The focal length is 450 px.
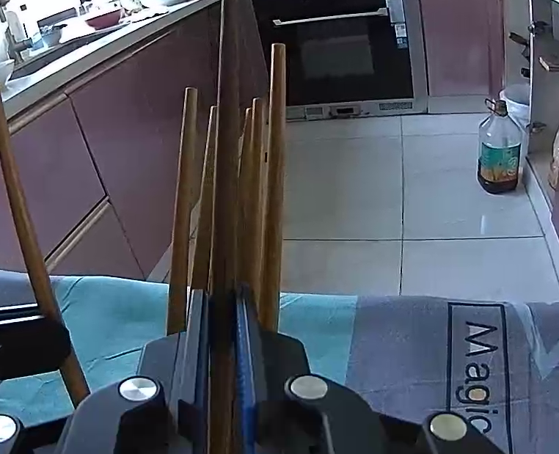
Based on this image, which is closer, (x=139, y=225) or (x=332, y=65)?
(x=139, y=225)

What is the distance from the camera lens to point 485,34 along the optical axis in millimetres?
1845

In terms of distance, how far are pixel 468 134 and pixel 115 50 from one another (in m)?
1.560

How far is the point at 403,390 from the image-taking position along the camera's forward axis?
244mm

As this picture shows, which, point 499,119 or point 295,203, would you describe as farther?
point 295,203

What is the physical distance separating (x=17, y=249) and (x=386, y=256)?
1060 mm

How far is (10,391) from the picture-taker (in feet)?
0.909

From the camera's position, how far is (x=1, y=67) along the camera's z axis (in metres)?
0.933

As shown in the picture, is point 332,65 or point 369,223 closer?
point 369,223

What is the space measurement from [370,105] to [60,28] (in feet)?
4.974

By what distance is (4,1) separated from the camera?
3.430 feet

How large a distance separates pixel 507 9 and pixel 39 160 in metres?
1.767

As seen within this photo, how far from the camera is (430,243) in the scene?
55.77 inches

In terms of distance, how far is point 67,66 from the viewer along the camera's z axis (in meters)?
0.962

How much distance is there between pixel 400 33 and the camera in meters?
1.960

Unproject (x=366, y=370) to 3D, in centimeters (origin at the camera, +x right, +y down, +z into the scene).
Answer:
(5.4, 8.6, 26.0)

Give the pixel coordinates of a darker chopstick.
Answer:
(228, 155)

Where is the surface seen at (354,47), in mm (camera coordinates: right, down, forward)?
(385, -864, 2061)
